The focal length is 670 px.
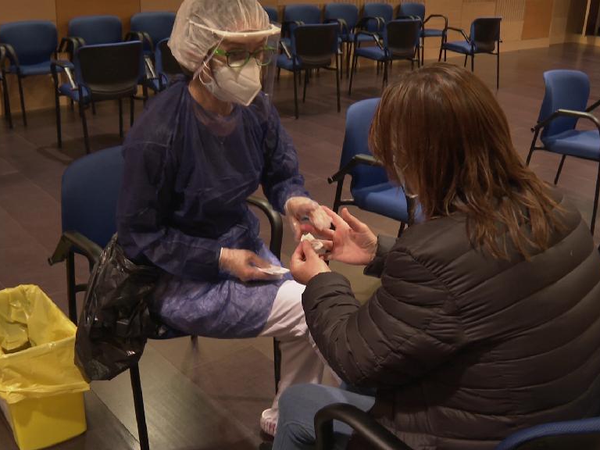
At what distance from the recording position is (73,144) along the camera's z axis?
5011mm

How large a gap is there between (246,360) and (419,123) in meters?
1.59

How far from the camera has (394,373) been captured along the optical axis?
1.18m

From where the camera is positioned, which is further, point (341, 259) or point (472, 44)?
point (472, 44)

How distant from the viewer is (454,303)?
1.09 m

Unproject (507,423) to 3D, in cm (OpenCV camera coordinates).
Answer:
(35, 34, 115)

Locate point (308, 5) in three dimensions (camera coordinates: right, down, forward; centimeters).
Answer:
(9, -236, 720)

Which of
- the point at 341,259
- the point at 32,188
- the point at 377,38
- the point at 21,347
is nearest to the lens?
the point at 341,259

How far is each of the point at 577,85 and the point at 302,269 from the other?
123 inches

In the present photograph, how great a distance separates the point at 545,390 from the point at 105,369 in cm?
113

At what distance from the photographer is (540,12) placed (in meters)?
10.6

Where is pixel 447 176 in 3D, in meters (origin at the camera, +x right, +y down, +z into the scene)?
(0.26, -0.08, 1.19)

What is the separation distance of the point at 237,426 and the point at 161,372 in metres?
0.42

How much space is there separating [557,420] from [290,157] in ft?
3.70

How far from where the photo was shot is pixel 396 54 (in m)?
6.54

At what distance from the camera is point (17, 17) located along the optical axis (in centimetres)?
563

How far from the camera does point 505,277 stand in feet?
3.60

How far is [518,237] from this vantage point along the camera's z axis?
1.12 m

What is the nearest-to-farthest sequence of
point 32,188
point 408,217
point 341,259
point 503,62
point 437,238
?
point 437,238 → point 341,259 → point 408,217 → point 32,188 → point 503,62

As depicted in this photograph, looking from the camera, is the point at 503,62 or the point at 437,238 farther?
the point at 503,62

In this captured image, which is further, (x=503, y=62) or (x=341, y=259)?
(x=503, y=62)

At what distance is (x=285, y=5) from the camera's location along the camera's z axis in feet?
23.8

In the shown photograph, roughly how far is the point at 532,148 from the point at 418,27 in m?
2.99
